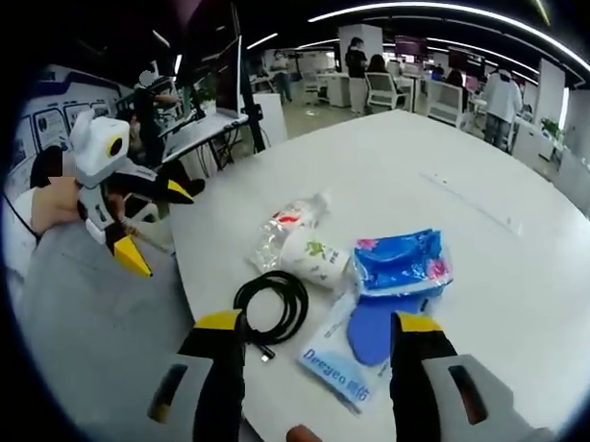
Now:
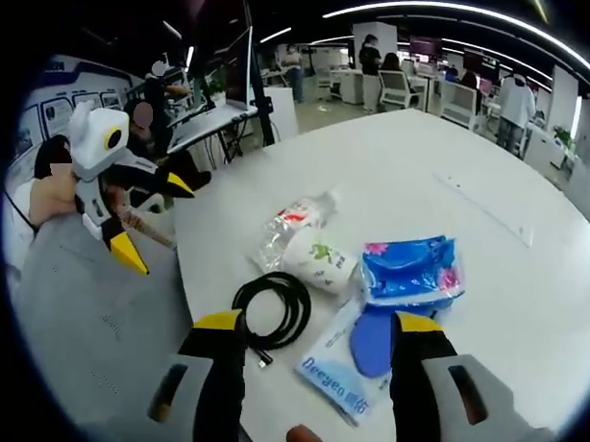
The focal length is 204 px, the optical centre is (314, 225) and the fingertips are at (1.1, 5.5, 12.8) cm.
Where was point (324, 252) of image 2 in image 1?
[318, 248]
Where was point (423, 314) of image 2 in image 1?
[415, 305]
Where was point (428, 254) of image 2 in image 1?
[415, 246]
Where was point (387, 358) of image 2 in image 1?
[387, 353]
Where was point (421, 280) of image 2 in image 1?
[411, 270]
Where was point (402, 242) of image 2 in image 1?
[391, 237]
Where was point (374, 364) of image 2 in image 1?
[372, 353]
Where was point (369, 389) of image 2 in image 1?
[368, 377]
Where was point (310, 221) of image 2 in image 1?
[304, 222]
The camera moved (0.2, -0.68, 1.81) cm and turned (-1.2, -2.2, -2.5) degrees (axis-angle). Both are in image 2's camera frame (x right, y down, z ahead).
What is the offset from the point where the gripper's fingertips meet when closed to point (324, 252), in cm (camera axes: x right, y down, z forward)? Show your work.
In image 1: (318, 248)
Lens distortion: small
Without the rotation = (318, 248) rotated by (1.2, 2.2, 2.5) degrees = (325, 244)
Disparity in y = 244 - 252 = -8 px, too small to triangulate
Depth: about 24.0 cm
Right of the camera = (x - centre x) * depth / focal length = (324 - 314) * 24.0 / 204 = 1.2 cm
Down from the camera = (y - centre y) * depth / focal length = (252 - 225) * 24.0 / 204 = 3.2 cm
From the fingertips = (right, down, depth) - fingertips = (1.2, 3.2, 24.0) - (1.1, 5.5, 12.8) = (0.1, -2.3, 11.2) cm
Between the fingers? no
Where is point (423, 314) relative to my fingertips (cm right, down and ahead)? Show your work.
In image 1: (415, 305)
Lens distortion: too large to triangulate
Depth: about 21.4 cm
Right of the camera: about 13.7 cm
Down from the camera: about 11.3 cm
From the fingertips = (right, down, depth) - fingertips = (13.7, 11.3, 21.4) - (1.1, 5.5, 12.8) = (12.6, 5.8, 8.6) cm
Between the fingers? no
